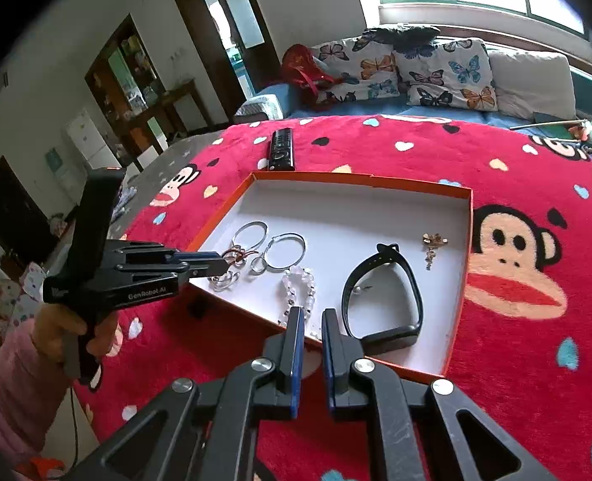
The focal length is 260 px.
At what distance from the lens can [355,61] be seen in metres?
1.29

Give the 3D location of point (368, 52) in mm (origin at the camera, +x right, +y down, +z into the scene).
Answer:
(424, -1168, 1228)

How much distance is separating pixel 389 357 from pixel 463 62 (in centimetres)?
159.8

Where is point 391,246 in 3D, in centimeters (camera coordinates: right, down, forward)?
(8.3, 0.5, 21.3)

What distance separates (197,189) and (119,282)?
0.34 m

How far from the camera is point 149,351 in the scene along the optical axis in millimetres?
247

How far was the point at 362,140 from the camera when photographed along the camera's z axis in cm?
39.3

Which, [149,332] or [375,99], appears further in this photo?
[375,99]

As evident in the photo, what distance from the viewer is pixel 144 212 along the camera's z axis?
479mm

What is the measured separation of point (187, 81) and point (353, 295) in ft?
9.82

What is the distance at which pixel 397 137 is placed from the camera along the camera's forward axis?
0.37m

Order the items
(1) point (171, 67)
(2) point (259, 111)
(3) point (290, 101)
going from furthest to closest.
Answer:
(1) point (171, 67) → (3) point (290, 101) → (2) point (259, 111)

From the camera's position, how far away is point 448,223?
229 millimetres

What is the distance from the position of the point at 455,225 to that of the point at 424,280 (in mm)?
75

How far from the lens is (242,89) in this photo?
2.50 metres

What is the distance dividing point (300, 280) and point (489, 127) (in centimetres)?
42.0

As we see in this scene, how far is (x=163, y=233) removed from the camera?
40.0 cm

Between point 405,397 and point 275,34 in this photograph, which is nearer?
point 405,397

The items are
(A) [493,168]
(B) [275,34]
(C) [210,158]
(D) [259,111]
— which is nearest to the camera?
(A) [493,168]

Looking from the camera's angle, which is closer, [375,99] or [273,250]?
[273,250]

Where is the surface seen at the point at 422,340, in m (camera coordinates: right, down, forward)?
(0.097, 0.077, 0.170)

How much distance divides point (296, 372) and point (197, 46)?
282.3 cm

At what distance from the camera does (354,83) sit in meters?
1.36
